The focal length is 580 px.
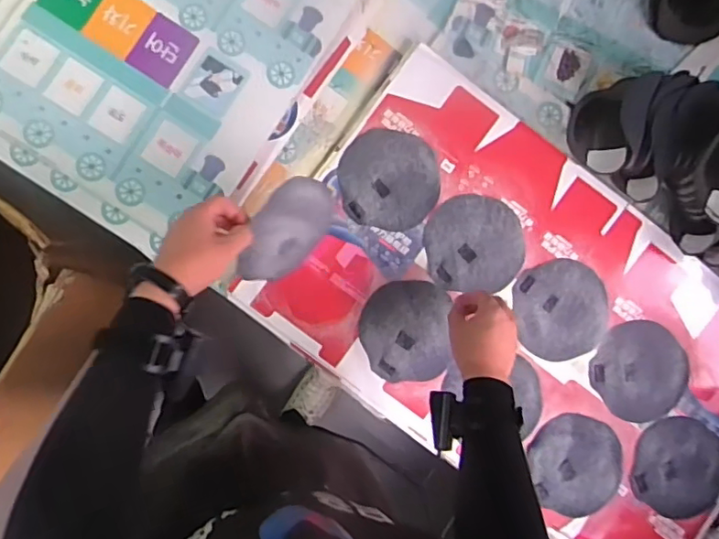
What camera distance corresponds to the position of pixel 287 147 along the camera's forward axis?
857 millimetres

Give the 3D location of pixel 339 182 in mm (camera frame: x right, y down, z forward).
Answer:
(-31, -129, 854)

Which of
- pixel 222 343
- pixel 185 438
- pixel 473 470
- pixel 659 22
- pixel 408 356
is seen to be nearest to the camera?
pixel 473 470

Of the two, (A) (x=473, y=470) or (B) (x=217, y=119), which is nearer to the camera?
(A) (x=473, y=470)

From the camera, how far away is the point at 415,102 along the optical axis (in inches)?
34.14

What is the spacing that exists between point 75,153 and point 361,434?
1125 mm

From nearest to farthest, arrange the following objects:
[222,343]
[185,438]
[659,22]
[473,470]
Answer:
[473,470]
[185,438]
[659,22]
[222,343]

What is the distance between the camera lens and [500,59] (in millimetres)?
905

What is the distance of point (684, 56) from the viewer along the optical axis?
99.8 cm

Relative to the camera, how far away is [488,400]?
0.702 metres

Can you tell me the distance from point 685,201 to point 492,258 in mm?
301

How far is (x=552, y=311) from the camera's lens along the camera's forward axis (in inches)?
35.97

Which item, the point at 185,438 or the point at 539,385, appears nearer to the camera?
the point at 185,438

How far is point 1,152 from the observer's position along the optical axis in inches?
31.41

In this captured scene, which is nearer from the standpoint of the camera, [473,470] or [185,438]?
[473,470]

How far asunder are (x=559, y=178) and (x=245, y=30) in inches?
20.81

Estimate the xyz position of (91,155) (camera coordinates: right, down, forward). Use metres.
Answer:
(-0.383, -0.163, 0.804)

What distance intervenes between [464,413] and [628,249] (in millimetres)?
437

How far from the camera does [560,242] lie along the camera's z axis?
36.24 inches

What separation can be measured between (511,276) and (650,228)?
242 millimetres

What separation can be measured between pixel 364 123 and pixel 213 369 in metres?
0.963

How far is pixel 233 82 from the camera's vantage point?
0.838m

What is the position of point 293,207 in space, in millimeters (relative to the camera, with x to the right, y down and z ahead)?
(-79, -74, 683)
